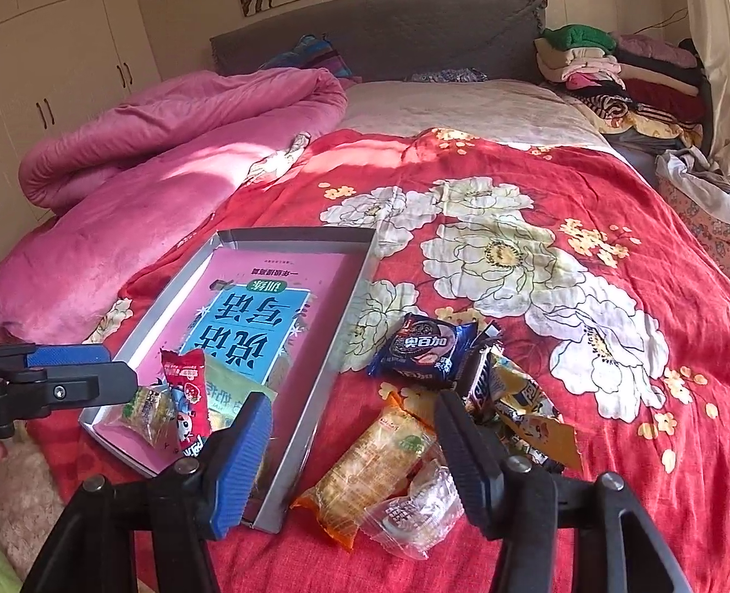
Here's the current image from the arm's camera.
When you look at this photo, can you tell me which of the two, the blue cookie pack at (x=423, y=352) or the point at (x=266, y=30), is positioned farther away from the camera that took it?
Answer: The point at (x=266, y=30).
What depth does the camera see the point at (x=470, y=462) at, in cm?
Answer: 7.8 cm.
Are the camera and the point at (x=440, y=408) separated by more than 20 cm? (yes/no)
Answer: No.
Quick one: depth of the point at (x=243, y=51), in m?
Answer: 1.716 m.
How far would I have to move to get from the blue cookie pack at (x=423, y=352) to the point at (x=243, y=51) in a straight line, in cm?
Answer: 239.2 cm.
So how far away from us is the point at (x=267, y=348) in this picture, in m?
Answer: 0.293 m.
